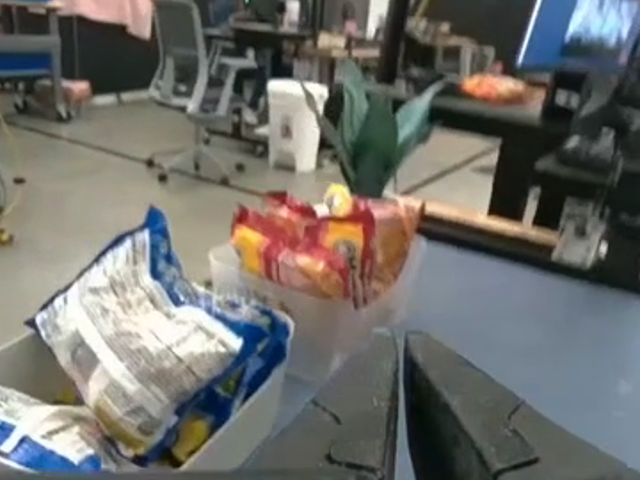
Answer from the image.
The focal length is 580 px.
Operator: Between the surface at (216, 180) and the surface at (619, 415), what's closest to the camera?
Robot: the surface at (619, 415)
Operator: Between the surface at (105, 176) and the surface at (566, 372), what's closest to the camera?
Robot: the surface at (566, 372)
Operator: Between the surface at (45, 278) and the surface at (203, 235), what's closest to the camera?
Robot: the surface at (45, 278)
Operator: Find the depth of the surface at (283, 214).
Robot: 1.7 feet
